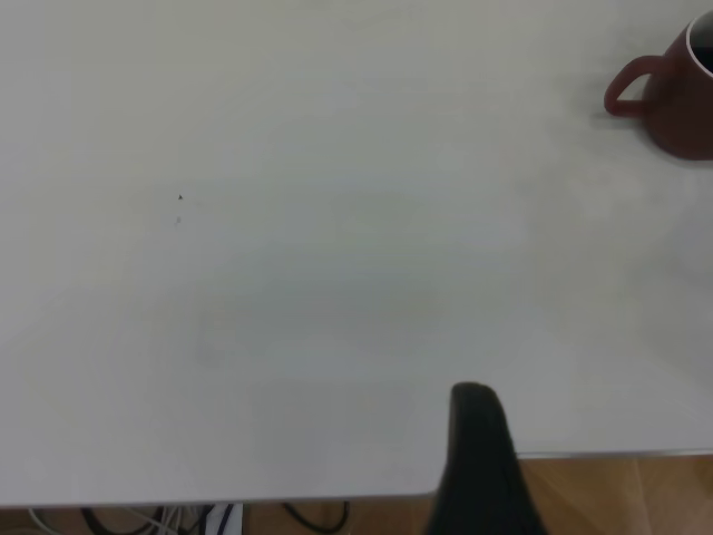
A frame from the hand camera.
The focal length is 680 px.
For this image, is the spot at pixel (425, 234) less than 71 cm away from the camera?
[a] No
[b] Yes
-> b
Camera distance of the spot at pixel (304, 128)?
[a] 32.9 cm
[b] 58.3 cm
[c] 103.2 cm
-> b
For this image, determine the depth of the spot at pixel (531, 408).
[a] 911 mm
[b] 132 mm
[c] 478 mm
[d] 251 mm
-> c
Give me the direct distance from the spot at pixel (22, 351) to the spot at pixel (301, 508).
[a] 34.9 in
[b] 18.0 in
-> a
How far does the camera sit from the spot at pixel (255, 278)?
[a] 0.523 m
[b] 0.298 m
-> a
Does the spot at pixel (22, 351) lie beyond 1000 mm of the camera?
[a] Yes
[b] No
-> b
